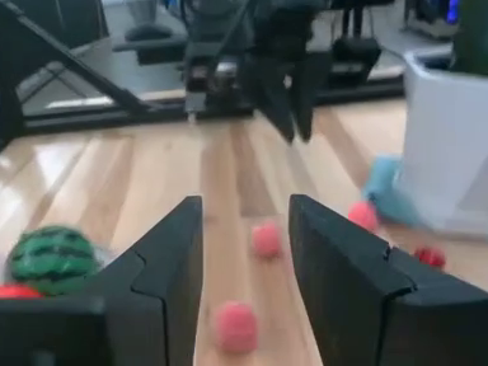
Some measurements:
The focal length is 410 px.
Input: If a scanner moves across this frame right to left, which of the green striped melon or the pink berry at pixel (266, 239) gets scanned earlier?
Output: the pink berry
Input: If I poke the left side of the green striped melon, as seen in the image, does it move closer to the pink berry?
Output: yes
